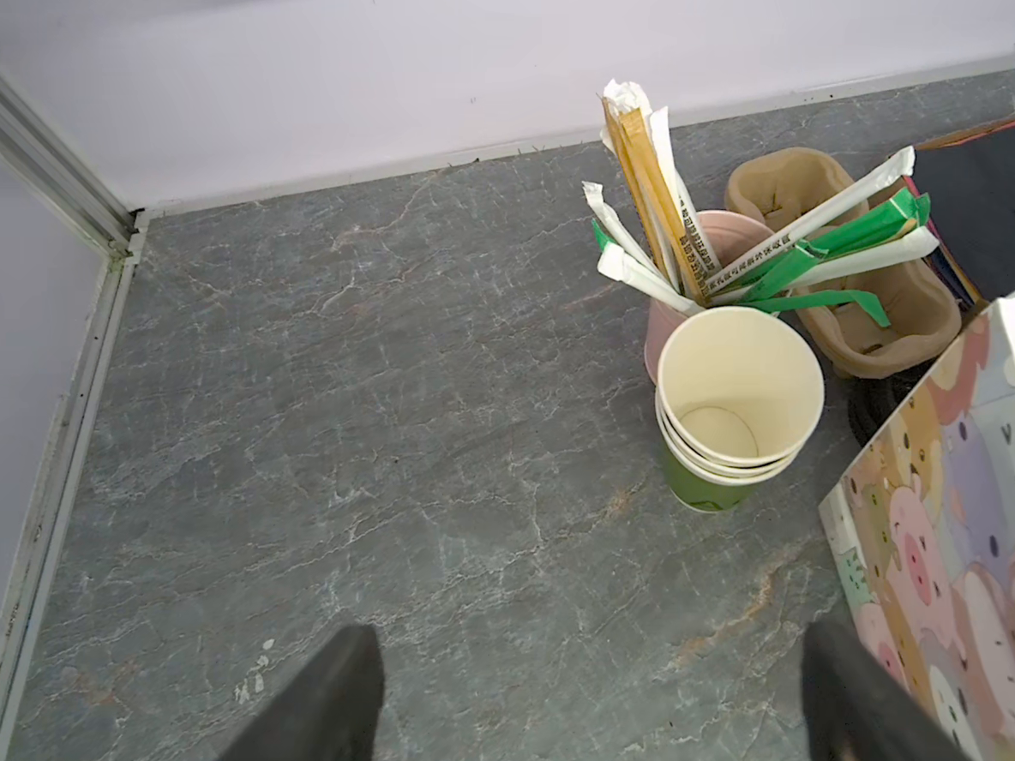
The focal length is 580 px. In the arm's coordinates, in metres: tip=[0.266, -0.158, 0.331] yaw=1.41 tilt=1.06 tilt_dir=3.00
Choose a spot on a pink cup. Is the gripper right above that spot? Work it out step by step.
Pink cup: pixel (731, 230)
Where the gripper would land: (590, 723)
Gap right in the picture ≈ 0.106 m
Gap up in the picture ≈ 0.278 m
Picture right, in the arm's axes = (cos(yaw), sin(yaw)) = (cos(1.41), sin(1.41)) = (0.160, 0.987)
Picture up, in the arm's axes = (-sin(yaw), cos(yaw)) = (-0.987, 0.160)
Move = gap right × picture right + gap up × picture up = 0.106 × (0.160, 0.987) + 0.278 × (-0.987, 0.160) = (-0.257, 0.149) m
New position = tip + move = (0.266, -0.158) + (-0.257, 0.149) = (0.009, -0.009) m
Distance to move = √((-0.257)² + 0.149²) = 0.297 m
Lined up (within 0.02 m)? 0.297 ≥ 0.02, so no
